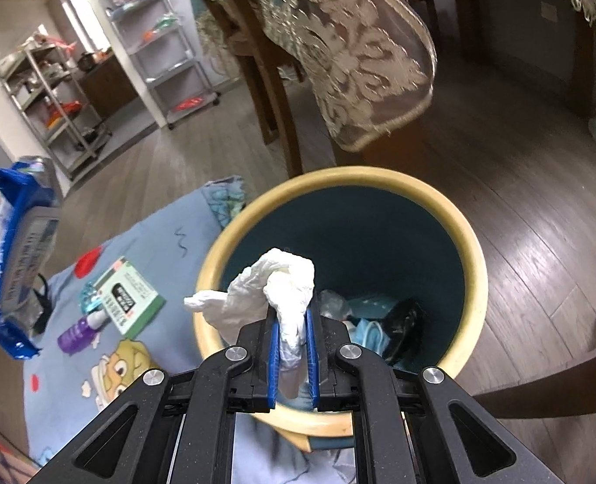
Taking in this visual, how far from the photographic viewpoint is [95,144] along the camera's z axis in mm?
1790

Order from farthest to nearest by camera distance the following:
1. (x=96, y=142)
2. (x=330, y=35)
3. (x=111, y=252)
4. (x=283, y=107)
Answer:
(x=96, y=142) → (x=283, y=107) → (x=111, y=252) → (x=330, y=35)

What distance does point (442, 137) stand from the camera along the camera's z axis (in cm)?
66.4

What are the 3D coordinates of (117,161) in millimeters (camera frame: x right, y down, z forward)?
(-1186, -523, 1424)

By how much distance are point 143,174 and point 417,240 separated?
1.246 meters

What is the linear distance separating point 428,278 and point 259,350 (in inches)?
10.11

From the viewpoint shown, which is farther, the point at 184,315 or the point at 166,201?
the point at 166,201

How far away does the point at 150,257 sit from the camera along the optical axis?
13.45 inches

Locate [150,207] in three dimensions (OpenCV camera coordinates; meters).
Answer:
(-0.555, -0.128, 0.896)

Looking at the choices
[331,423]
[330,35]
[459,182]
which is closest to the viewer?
[331,423]

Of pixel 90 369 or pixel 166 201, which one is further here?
pixel 166 201

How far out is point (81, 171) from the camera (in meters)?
1.719

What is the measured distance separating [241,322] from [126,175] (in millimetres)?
1422

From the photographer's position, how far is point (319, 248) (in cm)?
35.6

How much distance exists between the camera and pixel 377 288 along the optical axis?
0.413m

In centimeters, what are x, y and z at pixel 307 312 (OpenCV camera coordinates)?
(0.4, 2.7, 10.2)

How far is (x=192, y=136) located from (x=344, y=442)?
4.344ft

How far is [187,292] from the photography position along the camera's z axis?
28.6 cm

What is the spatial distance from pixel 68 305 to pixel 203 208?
32.5 centimetres

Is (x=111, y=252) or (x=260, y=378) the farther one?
(x=111, y=252)

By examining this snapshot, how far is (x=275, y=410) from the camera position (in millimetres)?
163

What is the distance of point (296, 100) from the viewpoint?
1053mm

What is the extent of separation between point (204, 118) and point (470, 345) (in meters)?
1.476
